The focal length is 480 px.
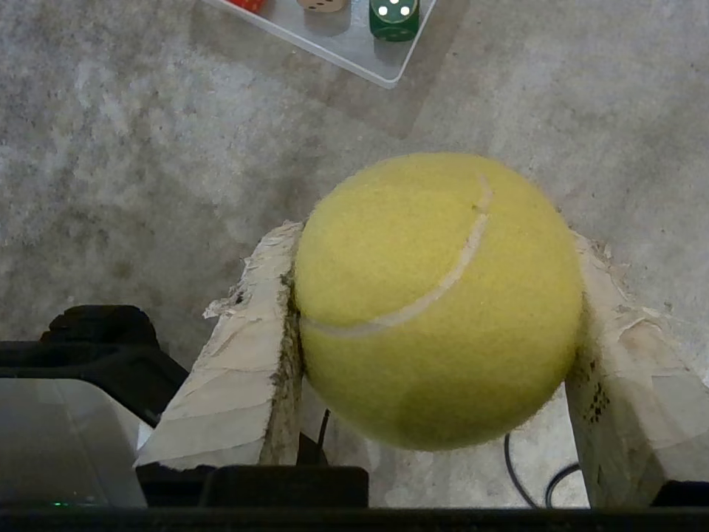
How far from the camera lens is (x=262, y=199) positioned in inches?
21.96

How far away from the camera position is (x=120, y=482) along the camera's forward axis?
33.9cm

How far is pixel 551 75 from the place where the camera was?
50.5cm

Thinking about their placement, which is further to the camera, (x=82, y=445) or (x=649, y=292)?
(x=649, y=292)

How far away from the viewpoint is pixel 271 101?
0.543 metres

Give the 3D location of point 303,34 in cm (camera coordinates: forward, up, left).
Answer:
(52.8, 25.6, 5.7)

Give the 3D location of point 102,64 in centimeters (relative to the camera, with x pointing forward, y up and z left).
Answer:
(55.8, 23.0, 28.8)

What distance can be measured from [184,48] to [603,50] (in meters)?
0.465

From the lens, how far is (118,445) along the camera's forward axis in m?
0.333

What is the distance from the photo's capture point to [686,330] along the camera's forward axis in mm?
525

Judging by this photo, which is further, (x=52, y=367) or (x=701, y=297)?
(x=701, y=297)

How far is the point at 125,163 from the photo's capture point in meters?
0.570

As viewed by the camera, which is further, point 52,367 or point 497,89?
point 497,89

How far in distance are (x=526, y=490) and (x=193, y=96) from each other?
2.046 feet

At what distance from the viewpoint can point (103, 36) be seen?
1.817ft

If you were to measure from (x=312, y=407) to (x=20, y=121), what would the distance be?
0.481 meters

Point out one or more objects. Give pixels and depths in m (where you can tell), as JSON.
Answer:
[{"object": "carpet", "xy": [62, 148], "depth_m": 0.576}, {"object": "tennis ball", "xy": [437, 299]}]

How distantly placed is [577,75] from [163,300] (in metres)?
0.544
